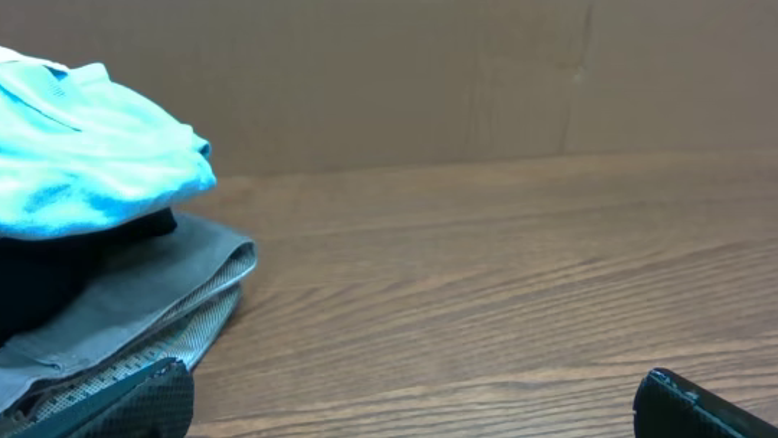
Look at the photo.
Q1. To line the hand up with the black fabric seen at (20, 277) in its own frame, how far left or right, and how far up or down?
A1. Left 7.5 inches, down 1.9 inches.

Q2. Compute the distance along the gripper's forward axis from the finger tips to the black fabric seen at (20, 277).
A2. 4.5 inches.

